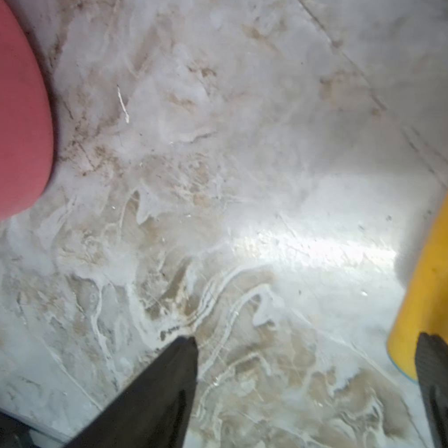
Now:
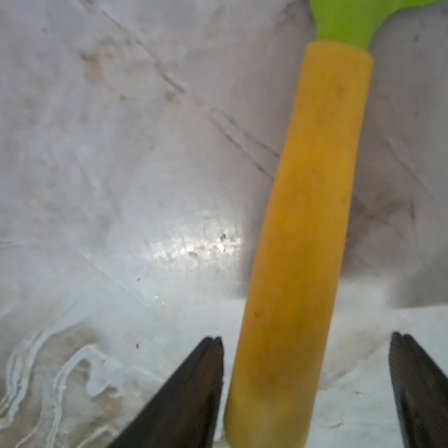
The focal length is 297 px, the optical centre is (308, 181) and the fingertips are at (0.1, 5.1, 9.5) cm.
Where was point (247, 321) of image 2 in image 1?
[423, 275]
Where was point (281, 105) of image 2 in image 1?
out of view
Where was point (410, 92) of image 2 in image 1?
out of view
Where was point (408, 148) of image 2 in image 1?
out of view
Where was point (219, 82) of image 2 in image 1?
[413, 104]
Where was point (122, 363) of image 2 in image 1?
[284, 304]
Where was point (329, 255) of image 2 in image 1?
out of view
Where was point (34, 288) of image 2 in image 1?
[240, 234]
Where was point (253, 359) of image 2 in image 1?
[427, 302]
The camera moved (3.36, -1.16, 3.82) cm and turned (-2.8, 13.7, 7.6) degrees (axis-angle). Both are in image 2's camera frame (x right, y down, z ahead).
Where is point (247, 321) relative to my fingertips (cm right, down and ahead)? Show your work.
In image 1: (423, 275)
Lens distortion: small
Without the rotation = (423, 275) rotated by (2.8, -13.7, -7.6) degrees = (356, 244)
Parallax in x = 356 − 247 = 109 px
Pixels from centre = 356 − 308 = 48 px
Depth = (focal length × move right − pixels from centre × move ahead) / parallax = (297 × 3.36 − 48 × 3.82) / 109 = (997.92 − 183.36) / 109 = 814.56 / 109 = 7.5 cm
Right of the camera ≈ -1.5 cm
Down from the camera ≈ 3.3 cm
Offset = (right, down, depth) − fingertips = (-1.5, 3.3, 7.5) − (0.1, 5.1, 9.5) = (-1.6, -1.8, -2.0) cm
Is that point where the fingertips would close? no
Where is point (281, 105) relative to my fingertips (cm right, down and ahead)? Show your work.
In image 1: out of view, so can't triangulate
Estimated depth ≈ 8.5 cm
Right of the camera ≈ -0.8 cm
Down from the camera ≈ -2.0 cm
Offset = (right, down, depth) − fingertips = (-0.8, -2.0, 8.5) − (0.1, 5.1, 9.5) = (-0.9, -7.1, -1.0) cm
Is that point where the fingertips would close? no
